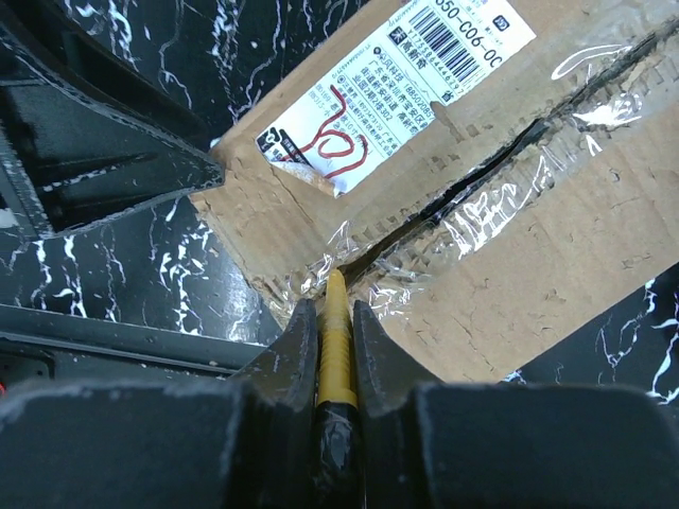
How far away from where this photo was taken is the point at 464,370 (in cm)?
21.4

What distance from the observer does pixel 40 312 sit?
1.481 feet

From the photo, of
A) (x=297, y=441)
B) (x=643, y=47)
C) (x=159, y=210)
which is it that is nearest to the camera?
(x=297, y=441)

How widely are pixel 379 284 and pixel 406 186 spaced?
0.160 ft

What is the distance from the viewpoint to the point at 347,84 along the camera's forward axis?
0.633 feet

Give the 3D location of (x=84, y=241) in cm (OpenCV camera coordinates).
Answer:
(-26.9, -1.9, 42.8)

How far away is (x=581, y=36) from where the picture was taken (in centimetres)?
18.0

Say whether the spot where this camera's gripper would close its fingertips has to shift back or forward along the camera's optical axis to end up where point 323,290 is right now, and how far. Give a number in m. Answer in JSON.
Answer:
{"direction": "forward", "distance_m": 0.055}

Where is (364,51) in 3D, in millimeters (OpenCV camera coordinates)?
(9, -95, 190)

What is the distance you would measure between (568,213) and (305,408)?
175 millimetres

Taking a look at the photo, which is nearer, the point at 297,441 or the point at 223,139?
the point at 297,441

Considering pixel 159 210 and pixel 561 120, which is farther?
pixel 159 210

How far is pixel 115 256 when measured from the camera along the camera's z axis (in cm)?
42.8

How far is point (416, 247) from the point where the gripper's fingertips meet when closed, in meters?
0.07

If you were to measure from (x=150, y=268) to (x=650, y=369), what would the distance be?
506 mm

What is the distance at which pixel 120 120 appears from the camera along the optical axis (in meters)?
0.17

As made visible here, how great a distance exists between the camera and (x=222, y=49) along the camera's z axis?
0.38 metres

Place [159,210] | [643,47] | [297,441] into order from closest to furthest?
[297,441] < [643,47] < [159,210]

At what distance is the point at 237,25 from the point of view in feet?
1.22

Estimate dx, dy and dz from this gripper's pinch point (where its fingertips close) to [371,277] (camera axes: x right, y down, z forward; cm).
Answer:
(1.5, -1.1, 5.2)

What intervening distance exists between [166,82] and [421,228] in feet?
1.05

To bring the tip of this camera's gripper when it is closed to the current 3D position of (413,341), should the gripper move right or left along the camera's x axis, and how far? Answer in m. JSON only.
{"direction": "right", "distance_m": 0.037}

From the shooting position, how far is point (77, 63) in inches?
7.59

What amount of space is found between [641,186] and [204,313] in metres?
0.38

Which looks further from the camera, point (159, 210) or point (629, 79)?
point (159, 210)

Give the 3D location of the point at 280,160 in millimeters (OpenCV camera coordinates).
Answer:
(-31, -48, 204)

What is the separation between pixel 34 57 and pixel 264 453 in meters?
0.15
